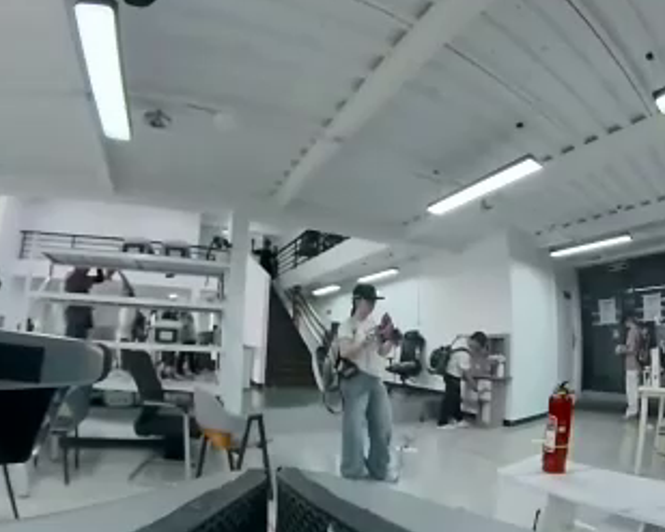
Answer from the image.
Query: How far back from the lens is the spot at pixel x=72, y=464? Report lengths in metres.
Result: About 1.78 meters
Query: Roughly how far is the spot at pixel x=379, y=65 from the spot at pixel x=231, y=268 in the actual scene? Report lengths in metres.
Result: About 2.47 meters
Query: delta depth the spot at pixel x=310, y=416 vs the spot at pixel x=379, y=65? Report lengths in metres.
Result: About 1.83 meters
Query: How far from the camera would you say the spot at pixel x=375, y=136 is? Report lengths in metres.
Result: About 2.94 meters
